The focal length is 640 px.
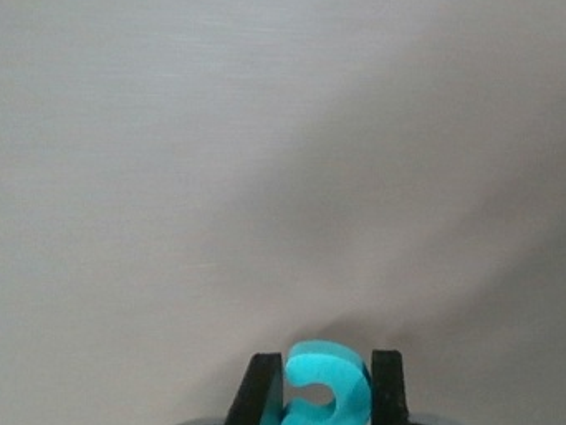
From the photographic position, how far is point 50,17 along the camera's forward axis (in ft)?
0.58

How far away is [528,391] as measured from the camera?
17.7 cm

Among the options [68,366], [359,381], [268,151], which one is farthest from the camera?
[68,366]

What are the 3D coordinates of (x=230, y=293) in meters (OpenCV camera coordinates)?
(-0.014, 0.022, 0.185)

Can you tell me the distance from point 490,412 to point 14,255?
141 mm

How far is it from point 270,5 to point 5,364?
12.8 centimetres

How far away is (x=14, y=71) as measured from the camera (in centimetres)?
18.2

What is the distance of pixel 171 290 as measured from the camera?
0.19m

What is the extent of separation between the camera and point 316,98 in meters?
0.17

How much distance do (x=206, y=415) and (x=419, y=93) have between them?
0.11 meters

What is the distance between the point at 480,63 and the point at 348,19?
0.121 ft

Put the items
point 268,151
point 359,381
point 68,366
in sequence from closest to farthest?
point 359,381, point 268,151, point 68,366

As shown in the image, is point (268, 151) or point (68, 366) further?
point (68, 366)

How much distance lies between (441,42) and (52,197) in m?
0.12

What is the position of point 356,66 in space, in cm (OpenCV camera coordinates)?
(2.0, -3.9, 16.7)

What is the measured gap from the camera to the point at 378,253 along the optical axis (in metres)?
0.18

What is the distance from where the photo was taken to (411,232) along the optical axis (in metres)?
0.17

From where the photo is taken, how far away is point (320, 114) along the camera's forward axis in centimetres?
17.1

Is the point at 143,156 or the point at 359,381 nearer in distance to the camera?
the point at 359,381

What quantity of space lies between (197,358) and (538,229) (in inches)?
4.01

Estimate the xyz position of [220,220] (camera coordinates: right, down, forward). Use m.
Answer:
(-0.017, 0.002, 0.181)

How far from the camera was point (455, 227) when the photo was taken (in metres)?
0.17

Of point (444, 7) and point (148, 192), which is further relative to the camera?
point (148, 192)
